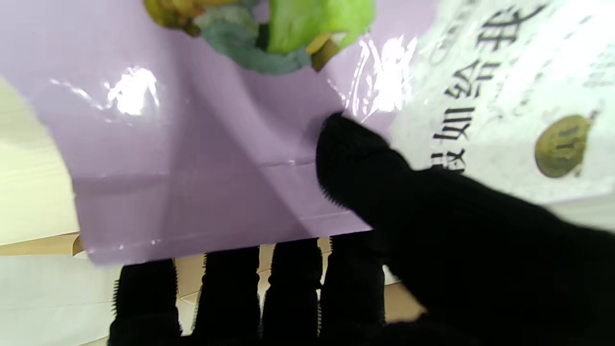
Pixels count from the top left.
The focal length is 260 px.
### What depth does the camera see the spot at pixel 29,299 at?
Roughly 0.375 m

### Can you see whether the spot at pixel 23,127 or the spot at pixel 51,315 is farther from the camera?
The spot at pixel 51,315

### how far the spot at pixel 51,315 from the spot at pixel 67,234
Roughly 0.120 m

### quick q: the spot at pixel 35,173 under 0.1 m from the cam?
Nope

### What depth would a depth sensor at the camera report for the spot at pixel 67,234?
Roughly 0.389 m

